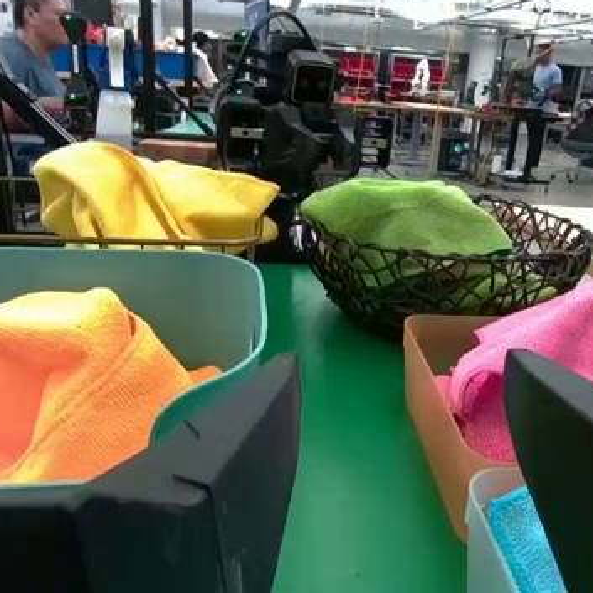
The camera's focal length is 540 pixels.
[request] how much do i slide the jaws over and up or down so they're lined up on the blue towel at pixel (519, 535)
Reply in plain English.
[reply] Depth aside, aligning with the blue towel at pixel (519, 535) needs a move of 6.4 cm right and 12.5 cm down.
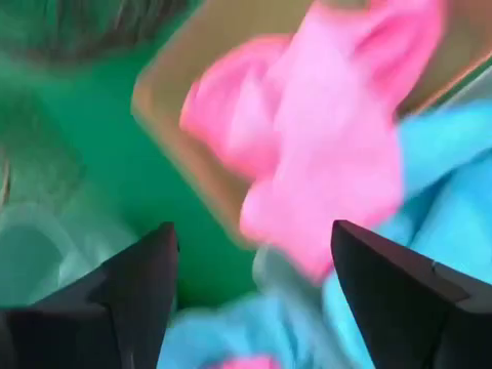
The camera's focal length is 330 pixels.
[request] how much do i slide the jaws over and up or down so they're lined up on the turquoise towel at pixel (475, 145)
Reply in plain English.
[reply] Depth aside, aligning with the turquoise towel at pixel (475, 145) needs a move of 14.4 cm right and 0.8 cm up.
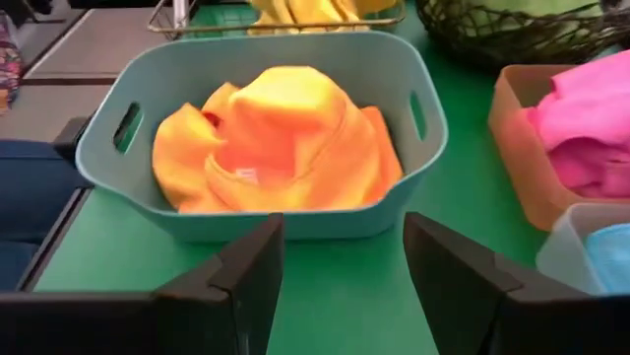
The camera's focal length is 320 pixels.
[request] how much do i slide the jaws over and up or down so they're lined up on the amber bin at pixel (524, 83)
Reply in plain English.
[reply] Depth aside, aligning with the amber bin at pixel (524, 83) needs a move of 24.1 cm right and 2.9 cm up.
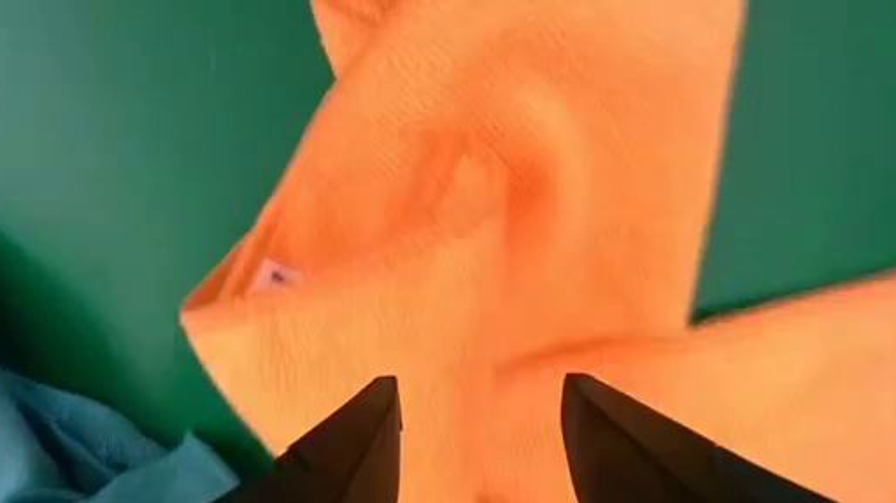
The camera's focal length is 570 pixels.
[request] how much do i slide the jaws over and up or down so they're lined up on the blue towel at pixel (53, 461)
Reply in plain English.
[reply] Depth aside, aligning with the blue towel at pixel (53, 461) needs a move of 14.0 cm left and 6.1 cm down.
